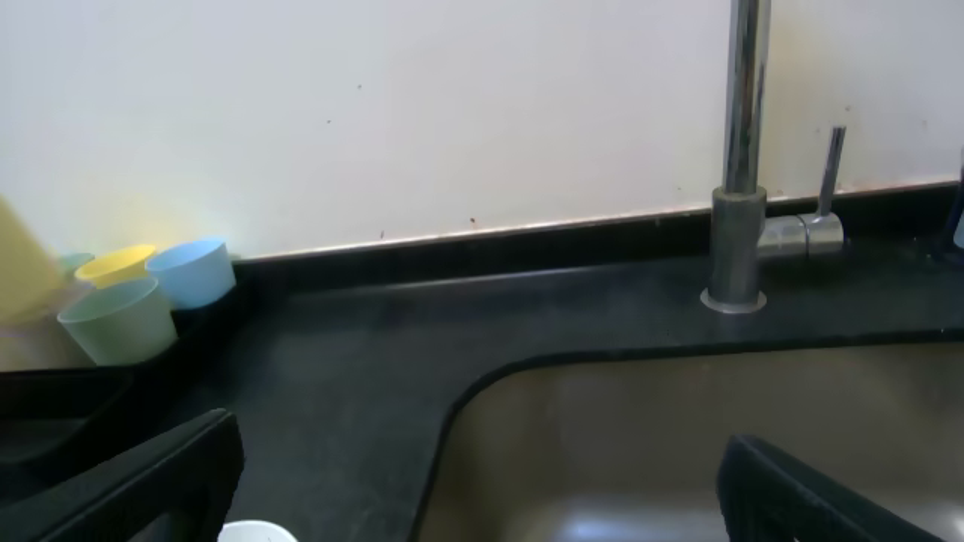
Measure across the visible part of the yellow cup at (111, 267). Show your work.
Real span ≈ 7.1 cm
Endpoints: (76, 277), (147, 259)
Span in the image = √((147 - 76)² + (277 - 259)²) = 73 px
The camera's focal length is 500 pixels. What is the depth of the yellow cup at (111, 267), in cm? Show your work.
Depth = focal length × real span / span in the image = 500 × 7.1 / 73 = 48.6 cm
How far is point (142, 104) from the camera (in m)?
0.500
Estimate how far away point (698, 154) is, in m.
0.454
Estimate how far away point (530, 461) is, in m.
0.397
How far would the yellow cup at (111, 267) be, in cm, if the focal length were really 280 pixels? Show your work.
Depth = focal length × real span / span in the image = 280 × 7.1 / 73 = 27.2 cm
